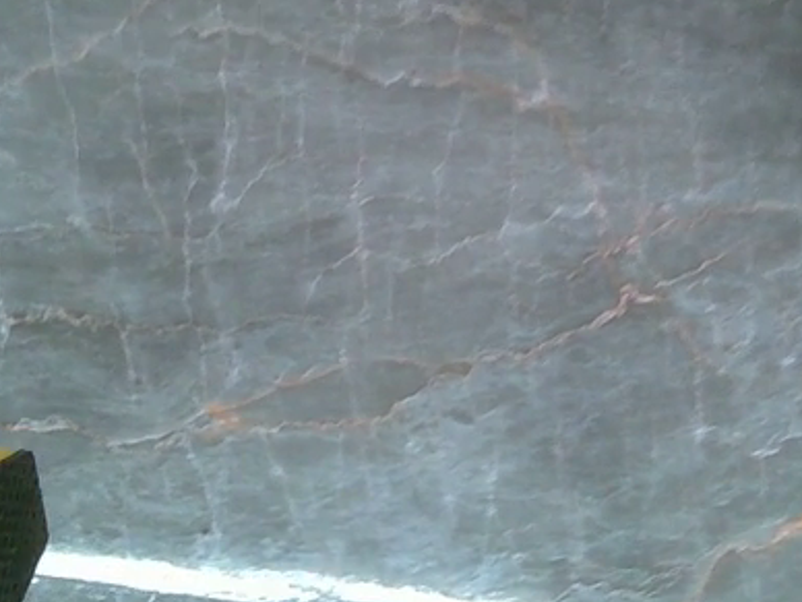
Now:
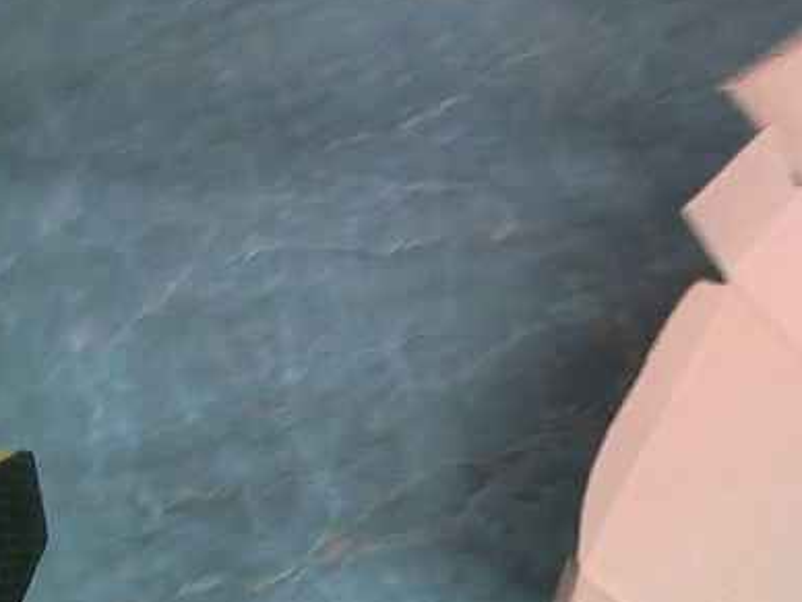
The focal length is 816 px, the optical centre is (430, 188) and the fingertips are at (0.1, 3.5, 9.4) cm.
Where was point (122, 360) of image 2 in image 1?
[0, 121]
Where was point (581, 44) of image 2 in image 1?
out of view
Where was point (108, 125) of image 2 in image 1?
out of view
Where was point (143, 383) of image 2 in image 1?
[24, 158]
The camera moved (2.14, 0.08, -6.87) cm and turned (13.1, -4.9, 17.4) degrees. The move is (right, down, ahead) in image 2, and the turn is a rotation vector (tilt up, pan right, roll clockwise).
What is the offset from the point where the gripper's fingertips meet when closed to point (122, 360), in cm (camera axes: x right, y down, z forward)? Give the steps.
In image 1: (0, 121)
Lens distortion: small
Without the rotation = (0, 121) rotated by (-13.1, 4.9, -17.4) degrees = (103, 425)
Parallax in y = 425 − 360 = 65 px
Pixels from centre = 425 − 188 = 237 px
Depth = (focal length × move down − pixels from centre × move ahead) / parallax = (816 × 0.08 − 237 × (-6.87)) / 65 = (65.28 − (-1628.19)) / 65 = 1693.47 / 65 = 26.1 cm
Right of the camera = (x − centre x) × depth / focal length = (122 − 430) × 26.1 / 816 = -9.9 cm
Down from the camera = (y − centre y) × depth / focal length = (360 − 188) × 26.1 / 816 = 5.5 cm
Offset = (right, down, depth) − fingertips = (-9.9, 5.5, 26.1) − (0.1, 3.5, 9.4) = (-10.0, 2.0, 16.7) cm
Between the fingers? no
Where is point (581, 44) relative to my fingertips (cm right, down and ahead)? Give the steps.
In image 1: out of view, so can't triangulate
Depth by eye ≈ 33.1 cm
Right of the camera = (x − centre x) × depth / focal length = (581 − 430) × 33.1 / 816 = 6.1 cm
Down from the camera = (y − centre y) × depth / focal length = (44 − 188) × 33.1 / 816 = -5.8 cm
Offset = (right, down, depth) − fingertips = (6.1, -5.8, 33.1) − (0.1, 3.5, 9.4) = (6.0, -9.3, 23.7) cm
Between the fingers? no
